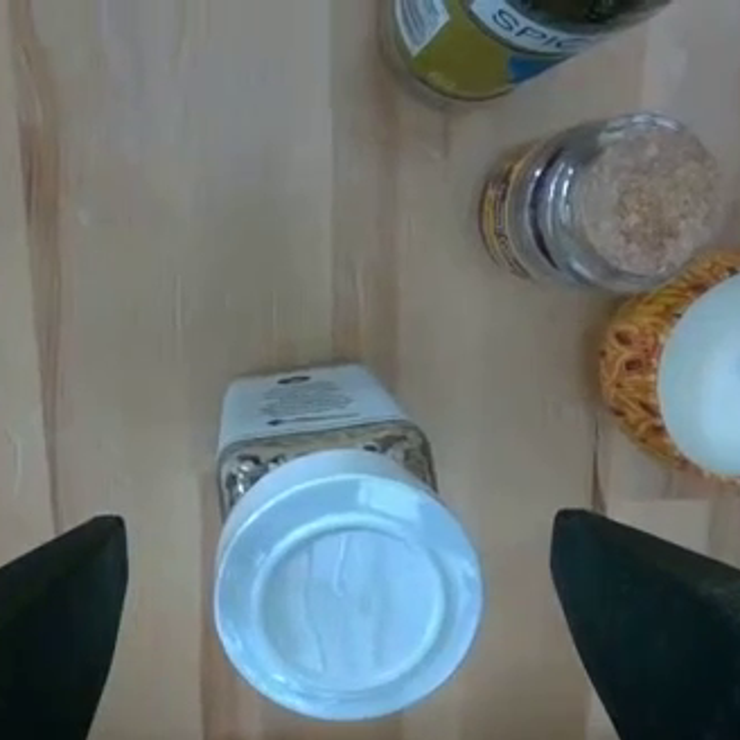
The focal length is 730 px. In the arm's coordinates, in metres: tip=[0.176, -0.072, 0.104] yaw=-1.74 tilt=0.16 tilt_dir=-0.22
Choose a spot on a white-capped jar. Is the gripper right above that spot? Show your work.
White-capped jar: pixel (344, 562)
Spot straight below the gripper: (330, 530)
Offset right in the picture ≈ 0.002 m
Offset up in the picture ≈ -0.005 m
Picture right, in the arm's axes = (cos(yaw), sin(yaw)) = (cos(-1.74), sin(-1.74)) = (-0.168, -0.986)
Picture up, in the arm's axes = (-sin(yaw), cos(yaw)) = (0.986, -0.168)
Move = offset right · picture right + offset up · picture up = 0.002 · (-0.168, -0.986) + (-0.005) · (0.986, -0.168) = (-0.005, -0.001) m
New position = tip + move = (0.176, -0.072) + (-0.005, -0.001) = (0.171, -0.073) m
Length of the move = √((-0.005)² + (-0.001)²) = 0.005 m
Lined up (within 0.02 m)? 0.005 < 0.02, so yes
